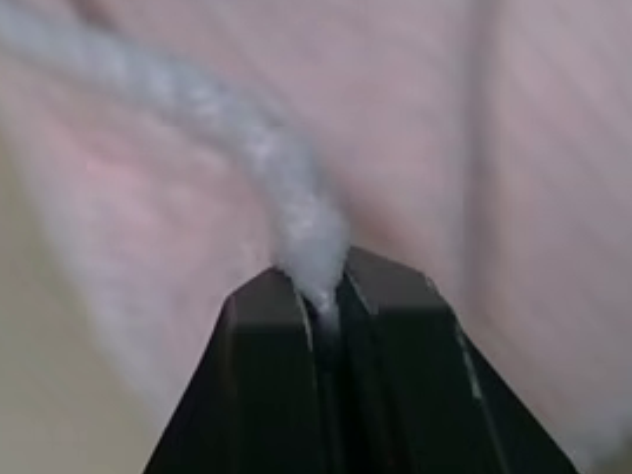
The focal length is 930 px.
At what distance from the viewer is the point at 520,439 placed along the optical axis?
68 millimetres

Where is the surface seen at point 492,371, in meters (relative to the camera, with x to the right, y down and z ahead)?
(0.013, 0.010, 0.073)

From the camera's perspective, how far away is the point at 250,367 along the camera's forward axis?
0.230ft

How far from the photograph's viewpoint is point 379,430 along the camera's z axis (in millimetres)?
68

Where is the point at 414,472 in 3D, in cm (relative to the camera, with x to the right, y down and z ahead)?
(0.6, 1.6, 6.2)

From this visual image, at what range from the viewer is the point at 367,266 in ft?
0.275

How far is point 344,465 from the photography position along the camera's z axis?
0.069m

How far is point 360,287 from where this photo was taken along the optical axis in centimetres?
7.9

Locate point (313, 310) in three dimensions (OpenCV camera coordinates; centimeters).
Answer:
(0.0, 0.7, 8.3)

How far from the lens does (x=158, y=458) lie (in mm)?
66

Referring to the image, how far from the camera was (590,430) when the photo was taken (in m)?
0.163

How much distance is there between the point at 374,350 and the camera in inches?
2.82
